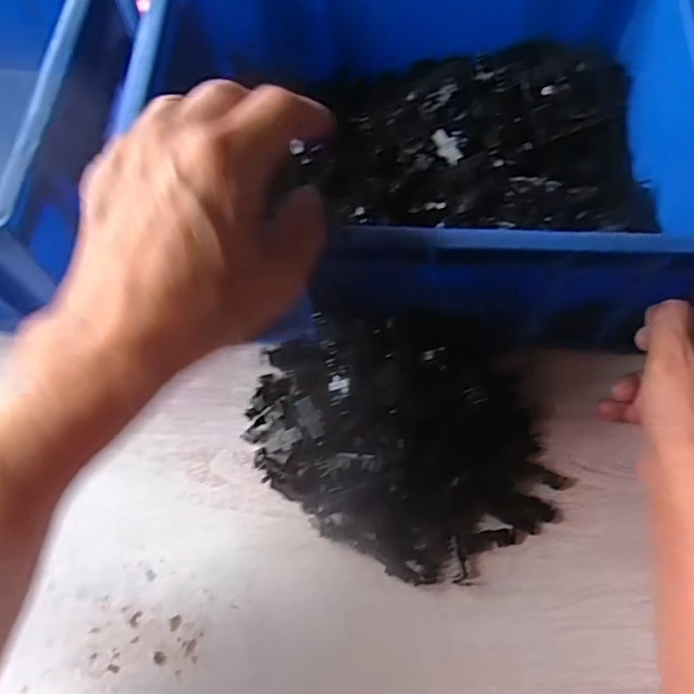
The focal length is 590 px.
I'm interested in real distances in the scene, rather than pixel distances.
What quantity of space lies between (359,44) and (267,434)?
324 mm

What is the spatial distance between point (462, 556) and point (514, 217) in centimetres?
22.3

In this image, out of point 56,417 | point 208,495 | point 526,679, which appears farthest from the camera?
point 208,495

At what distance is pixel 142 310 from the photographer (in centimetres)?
23.0

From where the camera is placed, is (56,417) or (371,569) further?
(371,569)

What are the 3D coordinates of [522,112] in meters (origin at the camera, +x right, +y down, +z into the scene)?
(0.134, -0.174, 0.460)

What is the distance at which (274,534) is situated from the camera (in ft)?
1.196

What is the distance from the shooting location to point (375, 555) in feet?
1.149

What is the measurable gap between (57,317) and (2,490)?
0.067 m

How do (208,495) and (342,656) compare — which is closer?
(342,656)

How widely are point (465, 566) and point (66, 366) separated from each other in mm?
246

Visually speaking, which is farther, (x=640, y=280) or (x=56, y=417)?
(x=640, y=280)

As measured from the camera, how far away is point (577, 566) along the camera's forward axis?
1.123 ft

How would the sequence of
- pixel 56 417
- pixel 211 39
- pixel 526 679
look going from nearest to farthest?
1. pixel 56 417
2. pixel 526 679
3. pixel 211 39

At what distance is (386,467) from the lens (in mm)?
344

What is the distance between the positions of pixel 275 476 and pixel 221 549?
2.17 inches

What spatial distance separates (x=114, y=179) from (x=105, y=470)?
207mm

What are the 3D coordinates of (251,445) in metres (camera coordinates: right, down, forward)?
(-0.061, 0.066, 0.389)

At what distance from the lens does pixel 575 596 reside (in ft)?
1.107

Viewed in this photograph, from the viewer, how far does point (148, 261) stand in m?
0.233

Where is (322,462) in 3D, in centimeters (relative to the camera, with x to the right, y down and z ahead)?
(-1.5, 7.3, 36.2)

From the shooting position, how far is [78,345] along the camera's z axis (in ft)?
0.758

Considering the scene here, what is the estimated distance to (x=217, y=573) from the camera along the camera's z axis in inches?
14.05
